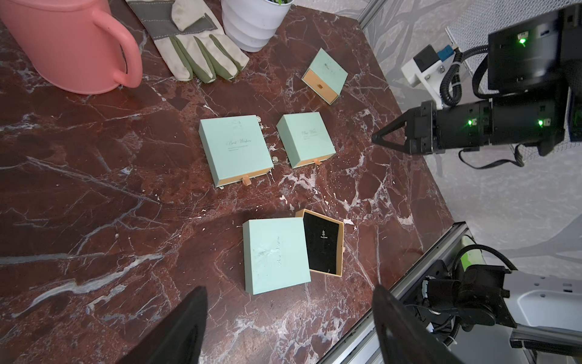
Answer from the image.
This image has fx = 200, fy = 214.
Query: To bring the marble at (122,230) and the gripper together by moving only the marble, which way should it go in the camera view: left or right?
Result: right
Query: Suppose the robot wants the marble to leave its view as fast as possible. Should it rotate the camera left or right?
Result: right
